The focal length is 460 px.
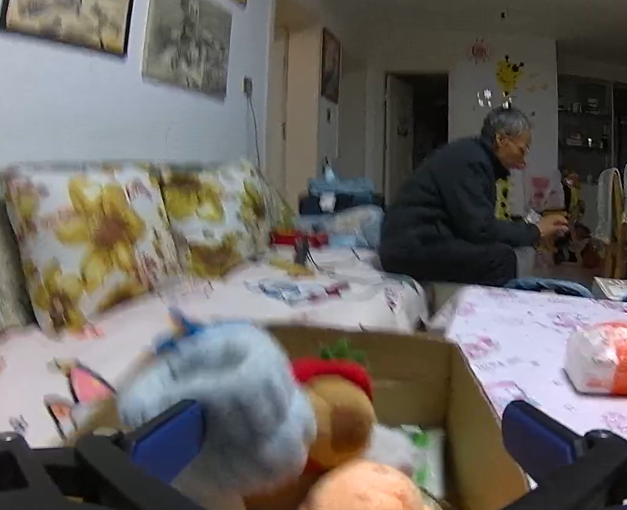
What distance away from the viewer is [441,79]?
3925 millimetres

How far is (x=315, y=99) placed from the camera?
2.796 m

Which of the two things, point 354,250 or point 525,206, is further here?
point 525,206

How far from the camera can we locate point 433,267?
1.332 m

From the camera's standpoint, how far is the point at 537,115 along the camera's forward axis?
3461mm

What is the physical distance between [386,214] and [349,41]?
2.405m

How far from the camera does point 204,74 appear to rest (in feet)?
5.287

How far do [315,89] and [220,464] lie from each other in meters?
2.878

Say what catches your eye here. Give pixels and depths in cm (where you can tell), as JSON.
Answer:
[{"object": "cardboard box", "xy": [472, 394]}, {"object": "blue plush toy", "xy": [229, 400], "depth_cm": 12.9}]

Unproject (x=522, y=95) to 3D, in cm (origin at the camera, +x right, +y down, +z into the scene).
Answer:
(174.1, -140.0, 347.6)

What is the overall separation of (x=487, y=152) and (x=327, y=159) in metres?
1.780

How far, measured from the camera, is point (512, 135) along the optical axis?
130.8 centimetres

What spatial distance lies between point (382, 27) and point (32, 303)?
11.826 feet

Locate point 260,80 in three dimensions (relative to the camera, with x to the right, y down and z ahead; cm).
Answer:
(-25.7, -81.1, 203.0)

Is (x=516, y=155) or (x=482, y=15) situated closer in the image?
(x=516, y=155)

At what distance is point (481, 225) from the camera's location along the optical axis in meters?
1.277

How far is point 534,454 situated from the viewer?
0.323 feet

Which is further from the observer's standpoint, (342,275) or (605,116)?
(605,116)
